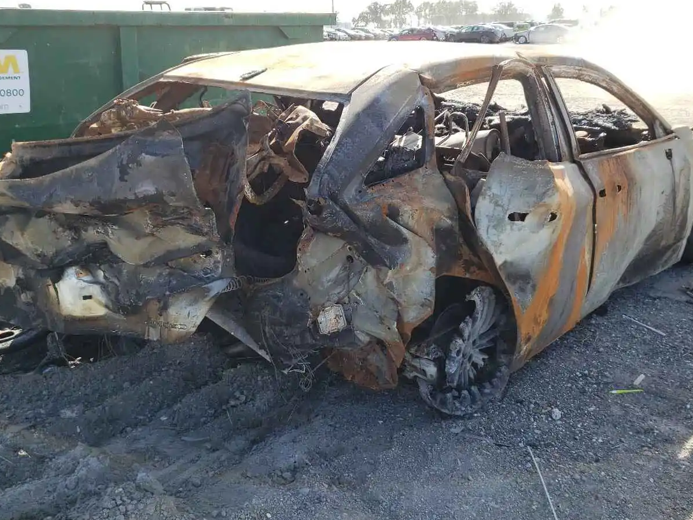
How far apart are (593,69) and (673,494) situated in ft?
7.71

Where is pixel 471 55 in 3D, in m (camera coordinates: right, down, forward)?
(0.61, -0.99, 3.25)

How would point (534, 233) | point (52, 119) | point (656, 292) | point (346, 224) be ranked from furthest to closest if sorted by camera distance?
point (52, 119), point (656, 292), point (534, 233), point (346, 224)

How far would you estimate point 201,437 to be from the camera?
10.1 feet

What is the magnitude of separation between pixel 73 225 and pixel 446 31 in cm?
3769

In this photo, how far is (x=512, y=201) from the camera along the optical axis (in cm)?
298

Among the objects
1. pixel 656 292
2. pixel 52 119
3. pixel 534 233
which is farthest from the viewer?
pixel 52 119

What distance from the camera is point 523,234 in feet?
9.89

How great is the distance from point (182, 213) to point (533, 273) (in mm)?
1583

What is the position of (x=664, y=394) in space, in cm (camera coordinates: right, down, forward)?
(160, 67, 345)

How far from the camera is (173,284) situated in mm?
2692

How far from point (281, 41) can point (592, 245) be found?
543 centimetres

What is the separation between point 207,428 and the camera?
315 cm

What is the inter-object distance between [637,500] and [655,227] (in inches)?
76.3

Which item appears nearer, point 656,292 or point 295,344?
point 295,344

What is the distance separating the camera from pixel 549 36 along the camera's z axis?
34081 mm

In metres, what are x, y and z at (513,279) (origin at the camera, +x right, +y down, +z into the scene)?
(0.75, 0.09, 3.05)

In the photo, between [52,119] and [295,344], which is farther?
[52,119]

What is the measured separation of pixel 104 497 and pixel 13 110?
4645 millimetres

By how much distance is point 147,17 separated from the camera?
6.59 metres

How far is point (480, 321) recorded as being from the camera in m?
3.17

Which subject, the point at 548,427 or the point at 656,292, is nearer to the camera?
the point at 548,427

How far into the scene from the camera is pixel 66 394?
332cm
